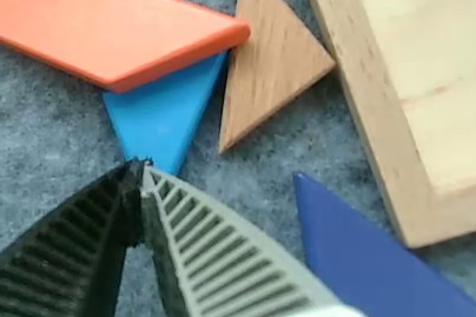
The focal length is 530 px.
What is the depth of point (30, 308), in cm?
8.1
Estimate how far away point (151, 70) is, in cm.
11.7
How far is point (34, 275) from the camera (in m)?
0.087
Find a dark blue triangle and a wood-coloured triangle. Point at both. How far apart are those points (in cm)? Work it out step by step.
Dark blue triangle: at (383, 298), depth ≈ 11.2 cm
Wood-coloured triangle: at (271, 57), depth ≈ 12.0 cm
Difference across the image ≈ 5.6 cm
Depth difference = 12.0 - 11.2 = 0.8 cm
Straight-line distance = sqrt(difference across the image^2 + depth difference^2) = sqrt(5.6^2 + 0.8^2) = 5.7 cm
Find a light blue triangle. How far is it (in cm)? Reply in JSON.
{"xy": [165, 116], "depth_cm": 12.4}
